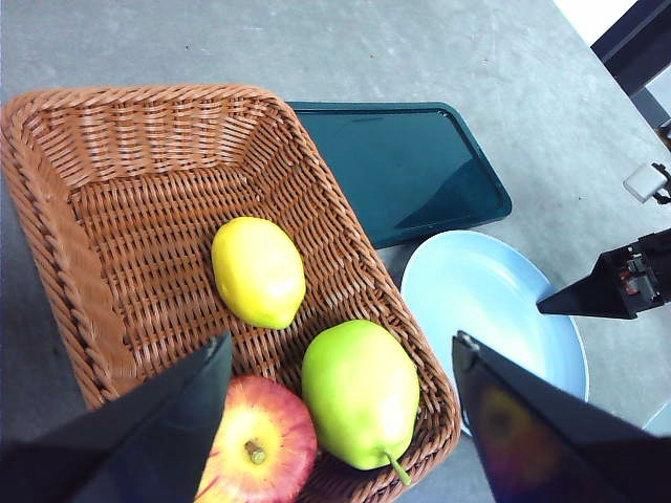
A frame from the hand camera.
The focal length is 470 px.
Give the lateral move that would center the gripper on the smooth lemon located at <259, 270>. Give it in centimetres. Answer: Around 5.1 cm to the left.
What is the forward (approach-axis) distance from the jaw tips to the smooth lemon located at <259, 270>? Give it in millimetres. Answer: About 153 mm, forward only.
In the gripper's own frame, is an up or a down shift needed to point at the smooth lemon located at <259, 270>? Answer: Shift down.
